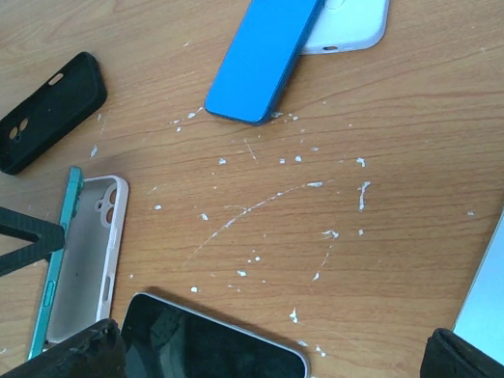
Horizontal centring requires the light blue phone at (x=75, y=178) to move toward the right.
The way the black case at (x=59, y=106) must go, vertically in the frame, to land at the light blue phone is down.
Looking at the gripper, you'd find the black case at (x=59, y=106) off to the left in this shot.
